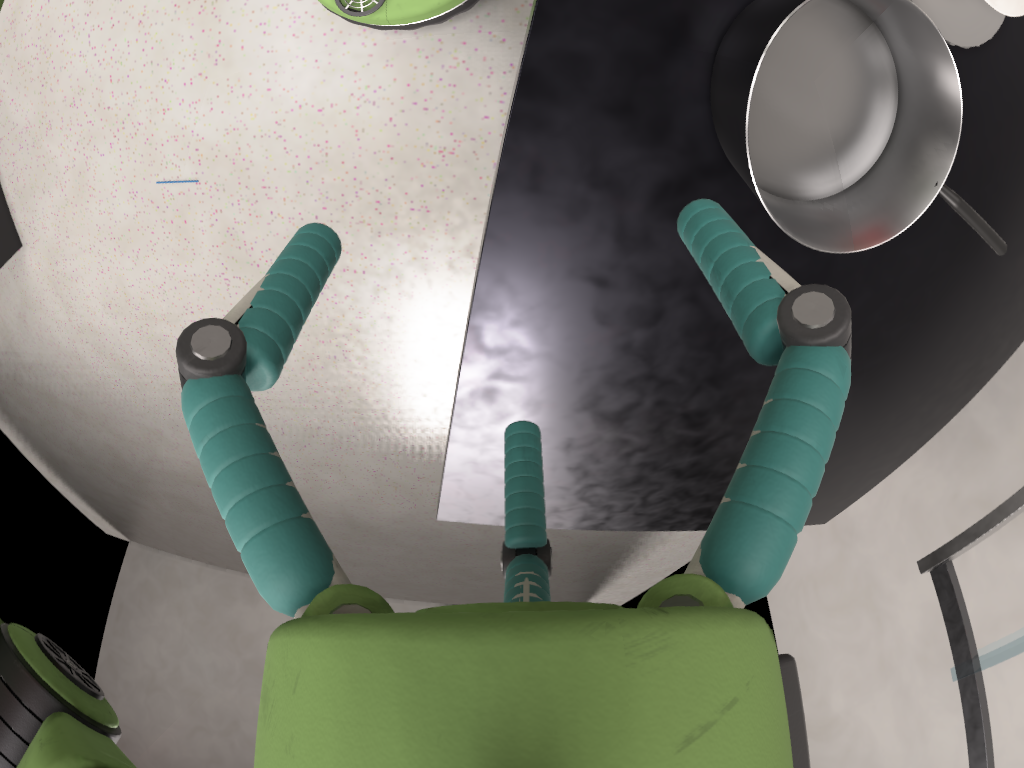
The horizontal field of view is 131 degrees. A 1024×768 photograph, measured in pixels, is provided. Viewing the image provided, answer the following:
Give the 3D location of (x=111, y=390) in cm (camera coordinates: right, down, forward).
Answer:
(-267.7, 4.3, 214.8)

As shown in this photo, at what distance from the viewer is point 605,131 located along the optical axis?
419 millimetres

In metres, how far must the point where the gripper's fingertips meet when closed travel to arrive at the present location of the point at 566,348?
0.54

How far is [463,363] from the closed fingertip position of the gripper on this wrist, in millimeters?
561

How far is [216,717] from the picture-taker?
359.6 centimetres

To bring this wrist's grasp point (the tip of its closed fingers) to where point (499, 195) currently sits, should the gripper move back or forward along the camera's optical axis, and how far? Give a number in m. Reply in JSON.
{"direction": "forward", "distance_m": 0.351}

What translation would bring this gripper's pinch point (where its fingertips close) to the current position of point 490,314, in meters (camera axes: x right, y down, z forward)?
(-0.030, -0.074, 0.484)

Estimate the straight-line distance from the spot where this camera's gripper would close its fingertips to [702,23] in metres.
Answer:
0.43

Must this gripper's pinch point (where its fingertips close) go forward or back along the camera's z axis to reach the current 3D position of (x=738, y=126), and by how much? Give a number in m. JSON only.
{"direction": "forward", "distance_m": 0.196}

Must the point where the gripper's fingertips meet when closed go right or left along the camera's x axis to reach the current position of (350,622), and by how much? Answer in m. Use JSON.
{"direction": "left", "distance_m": 0.017}

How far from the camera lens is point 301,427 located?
2.42 meters

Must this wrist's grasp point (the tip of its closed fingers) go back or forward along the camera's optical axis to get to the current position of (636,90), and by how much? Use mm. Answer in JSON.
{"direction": "forward", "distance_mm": 254}

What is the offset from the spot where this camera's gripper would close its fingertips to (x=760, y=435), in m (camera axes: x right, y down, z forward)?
(0.037, 0.029, -0.068)

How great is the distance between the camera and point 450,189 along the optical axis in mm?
1408

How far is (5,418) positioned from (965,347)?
654.2 centimetres

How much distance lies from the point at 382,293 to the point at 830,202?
1.60m

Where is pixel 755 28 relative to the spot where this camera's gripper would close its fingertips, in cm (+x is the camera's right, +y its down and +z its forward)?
(21.6, -29.4, 13.9)

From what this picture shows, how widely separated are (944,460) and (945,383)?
0.98 meters

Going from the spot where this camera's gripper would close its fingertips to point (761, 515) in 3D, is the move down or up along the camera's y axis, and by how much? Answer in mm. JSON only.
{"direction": "down", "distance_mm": 40}

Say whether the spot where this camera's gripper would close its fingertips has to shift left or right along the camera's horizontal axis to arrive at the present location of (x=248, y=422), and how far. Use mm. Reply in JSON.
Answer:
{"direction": "left", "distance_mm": 44}
